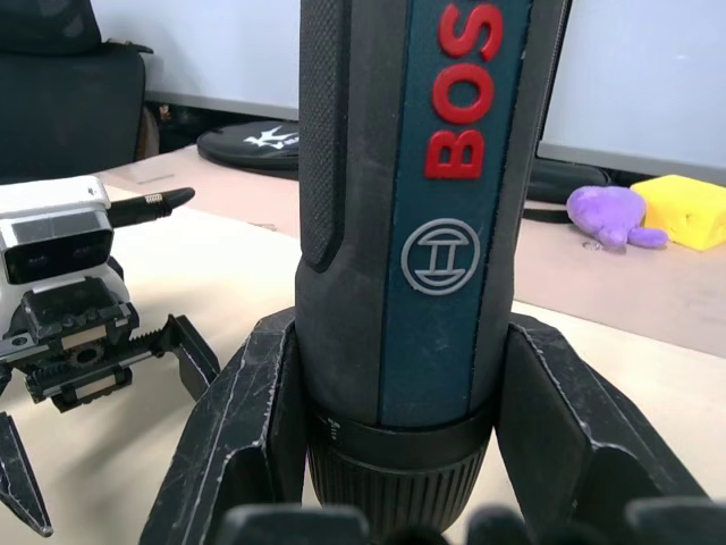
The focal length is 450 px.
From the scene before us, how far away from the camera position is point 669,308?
371 millimetres

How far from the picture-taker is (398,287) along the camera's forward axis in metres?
0.064

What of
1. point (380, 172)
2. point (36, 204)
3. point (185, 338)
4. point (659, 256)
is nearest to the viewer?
point (380, 172)

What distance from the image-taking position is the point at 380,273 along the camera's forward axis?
0.210ft

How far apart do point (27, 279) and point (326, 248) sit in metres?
0.195

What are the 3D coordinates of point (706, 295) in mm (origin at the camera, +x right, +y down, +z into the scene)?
(298, 25, 388)

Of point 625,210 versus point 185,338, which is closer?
point 185,338

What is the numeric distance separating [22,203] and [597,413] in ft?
0.675

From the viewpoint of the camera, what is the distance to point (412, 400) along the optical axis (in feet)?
0.233

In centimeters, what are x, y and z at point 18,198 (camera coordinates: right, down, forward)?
(-13.7, -2.7, 17.5)

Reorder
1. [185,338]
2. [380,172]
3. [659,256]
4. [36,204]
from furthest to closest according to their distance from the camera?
1. [659,256]
2. [185,338]
3. [36,204]
4. [380,172]

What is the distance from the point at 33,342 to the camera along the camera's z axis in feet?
0.642

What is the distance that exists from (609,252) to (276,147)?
19.88 inches

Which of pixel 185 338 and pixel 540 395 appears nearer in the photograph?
pixel 540 395

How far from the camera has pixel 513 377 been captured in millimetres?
77

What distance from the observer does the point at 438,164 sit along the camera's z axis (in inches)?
2.38

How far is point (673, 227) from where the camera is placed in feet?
1.593

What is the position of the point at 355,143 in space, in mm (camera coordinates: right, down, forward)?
(-1, -17, 61)

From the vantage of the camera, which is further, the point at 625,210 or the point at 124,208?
the point at 625,210

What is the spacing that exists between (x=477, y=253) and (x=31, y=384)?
0.232 meters

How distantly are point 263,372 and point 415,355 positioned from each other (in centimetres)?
2.3

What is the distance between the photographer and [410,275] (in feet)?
0.210

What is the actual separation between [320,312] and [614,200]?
49.8cm
